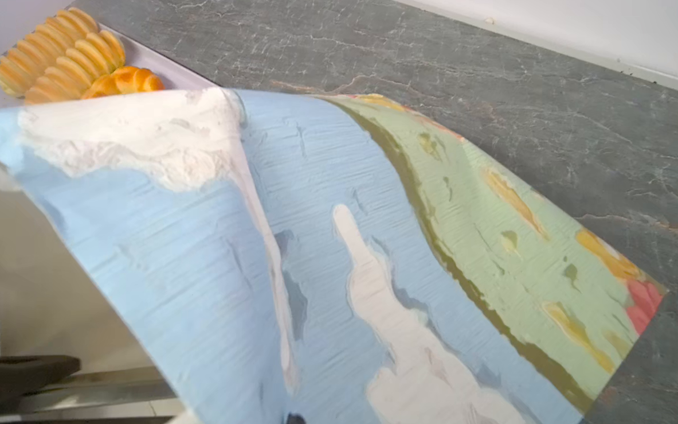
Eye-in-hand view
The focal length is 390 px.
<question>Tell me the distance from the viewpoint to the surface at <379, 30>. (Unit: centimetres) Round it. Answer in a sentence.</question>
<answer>Seen from the camera, the surface at <379, 30> lies at a depth of 50 cm.</answer>
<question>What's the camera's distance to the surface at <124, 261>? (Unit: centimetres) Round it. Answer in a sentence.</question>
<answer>The camera is separated from the surface at <124, 261> by 8 cm.</answer>
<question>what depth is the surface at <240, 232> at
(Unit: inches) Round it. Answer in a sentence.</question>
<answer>The camera sees the surface at <240, 232> at a depth of 4 in.</answer>
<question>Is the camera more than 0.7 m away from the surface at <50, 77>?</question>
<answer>no</answer>
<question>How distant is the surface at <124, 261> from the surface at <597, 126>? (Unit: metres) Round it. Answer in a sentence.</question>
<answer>Between the surface at <597, 126> and the surface at <124, 261>, the distance is 0.45 m.</answer>
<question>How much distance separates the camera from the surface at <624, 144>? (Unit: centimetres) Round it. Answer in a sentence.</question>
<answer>The surface at <624, 144> sits 40 cm from the camera.</answer>
